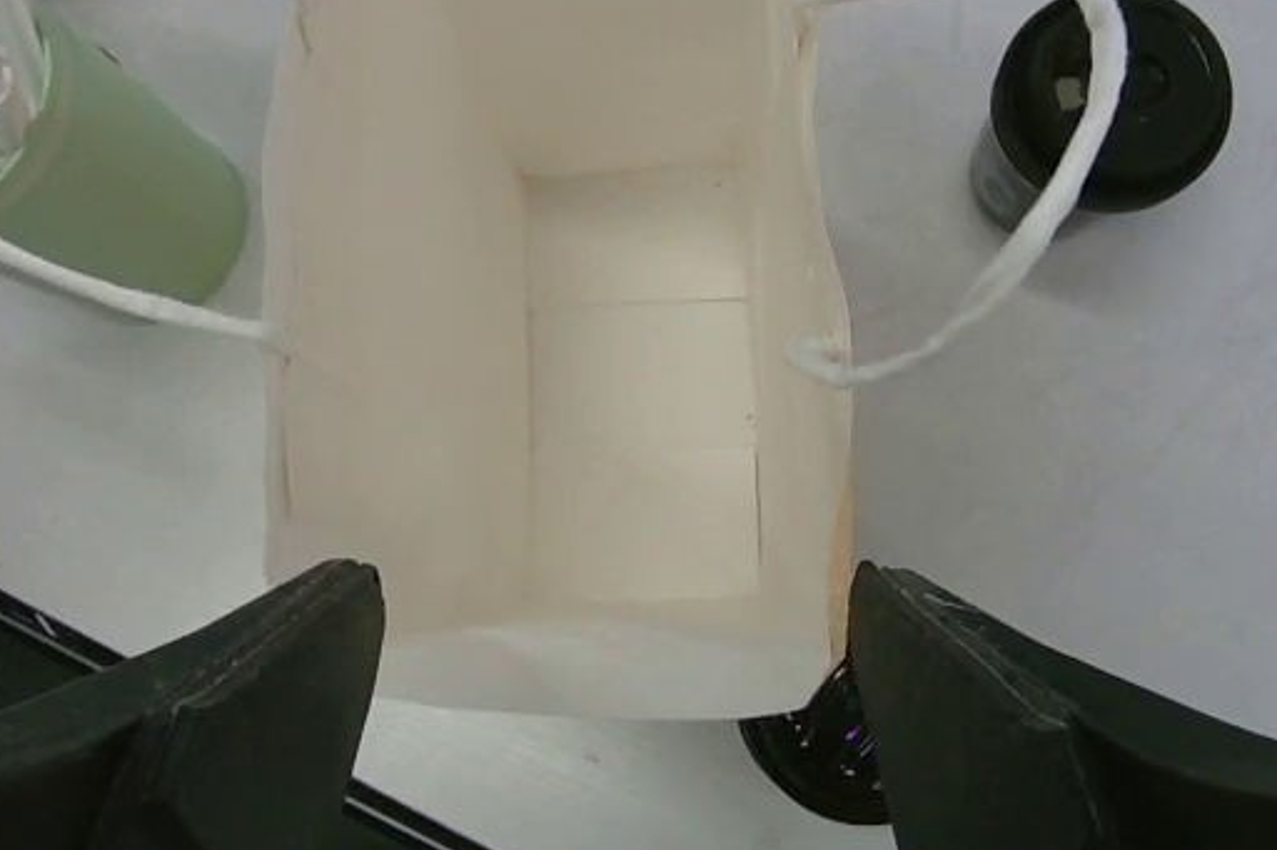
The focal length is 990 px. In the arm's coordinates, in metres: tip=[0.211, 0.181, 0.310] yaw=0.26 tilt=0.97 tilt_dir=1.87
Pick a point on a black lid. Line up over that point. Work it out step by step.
Black lid: pixel (1173, 120)
Going straight down, the gripper lands at: (646, 513)
Gap right in the image ≈ 0.198 m
Gap up in the image ≈ 0.146 m
Image right, in the arm's axes = (cos(yaw), sin(yaw)) = (cos(0.26), sin(0.26)) = (0.966, 0.257)
Image up, in the arm's axes = (-sin(yaw), cos(yaw)) = (-0.257, 0.966)
Move = gap right · image right + gap up · image up = 0.198 · (0.966, 0.257) + 0.146 · (-0.257, 0.966) = (0.154, 0.192) m
Goal = tip + move = (0.211, 0.181) + (0.154, 0.192) = (0.365, 0.373) m
Length of the move = √(0.154² + 0.192²) = 0.246 m
Already lined up (within 0.02 m)? 0.246 ≥ 0.02, so no
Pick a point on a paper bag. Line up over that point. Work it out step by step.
Paper bag: pixel (552, 257)
Going straight down, the gripper lands at: (646, 513)
Gap right in the image ≈ -0.047 m
Gap up in the image ≈ 0.124 m
Image right, in the arm's axes = (cos(yaw), sin(yaw)) = (cos(0.26), sin(0.26)) = (0.966, 0.257)
Image up, in the arm's axes = (-sin(yaw), cos(yaw)) = (-0.257, 0.966)
Move = gap right · image right + gap up · image up = -0.047 · (0.966, 0.257) + 0.124 · (-0.257, 0.966) = (-0.077, 0.108) m
Goal = tip + move = (0.211, 0.181) + (-0.077, 0.108) = (0.134, 0.289) m
Length of the move = √((-0.077)² + 0.108²) = 0.133 m
Already lined up (within 0.02 m)? 0.133 ≥ 0.02, so no
